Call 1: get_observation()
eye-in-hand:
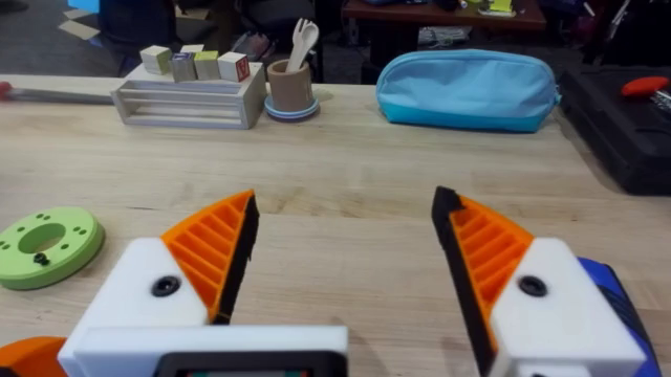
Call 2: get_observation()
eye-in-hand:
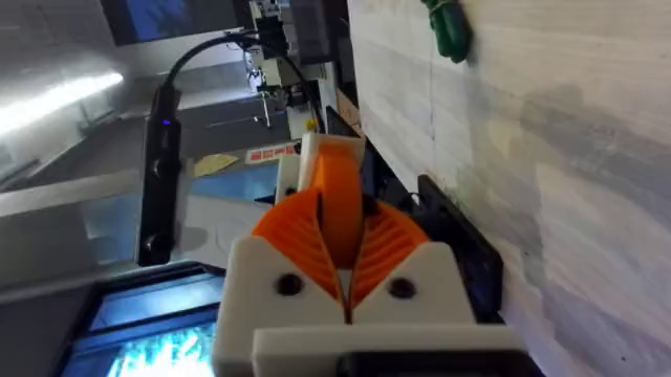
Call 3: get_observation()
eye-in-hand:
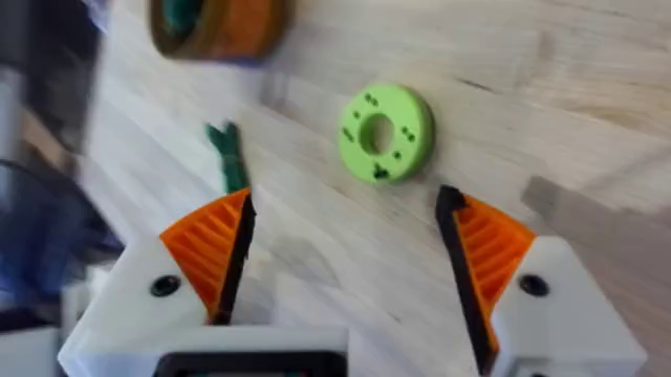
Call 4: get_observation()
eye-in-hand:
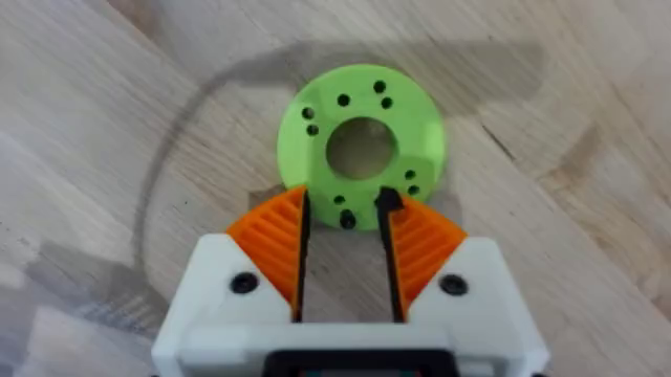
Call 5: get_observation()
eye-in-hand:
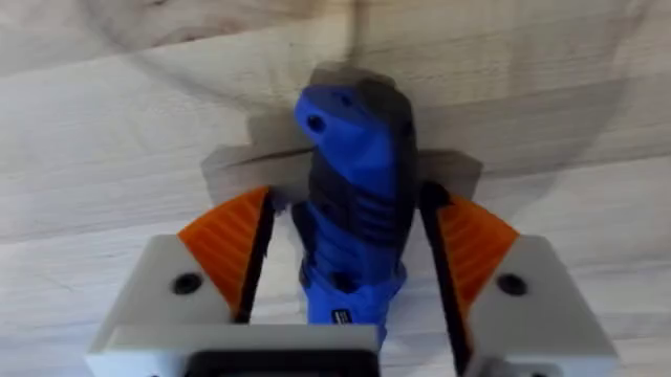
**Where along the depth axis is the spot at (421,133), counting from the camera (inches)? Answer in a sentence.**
The camera's distance to the spot at (421,133) comes out to 6.9 inches.

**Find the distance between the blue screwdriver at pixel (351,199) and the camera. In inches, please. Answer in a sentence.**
The distance between the lens and the blue screwdriver at pixel (351,199) is 6.5 inches.

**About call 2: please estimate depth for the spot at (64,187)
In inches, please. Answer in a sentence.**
In camera coordinates, the spot at (64,187) has a depth of 133.8 inches.

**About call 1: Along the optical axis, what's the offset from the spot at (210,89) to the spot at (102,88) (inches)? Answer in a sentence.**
From the camera, the spot at (102,88) is more distant than the spot at (210,89) by 4.2 inches.

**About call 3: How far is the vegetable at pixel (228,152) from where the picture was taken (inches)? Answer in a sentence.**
Measured from the camera, the vegetable at pixel (228,152) is 18.8 inches away.

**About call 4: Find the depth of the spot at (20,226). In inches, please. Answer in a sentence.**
The estimated depth of the spot at (20,226) from the camera is 8.6 inches.

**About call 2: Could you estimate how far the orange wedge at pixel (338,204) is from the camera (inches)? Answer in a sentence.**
The orange wedge at pixel (338,204) sits 7.2 inches from the camera.

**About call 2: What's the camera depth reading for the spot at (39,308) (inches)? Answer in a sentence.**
Looking through the camera, the spot at (39,308) is about 128.0 inches away.

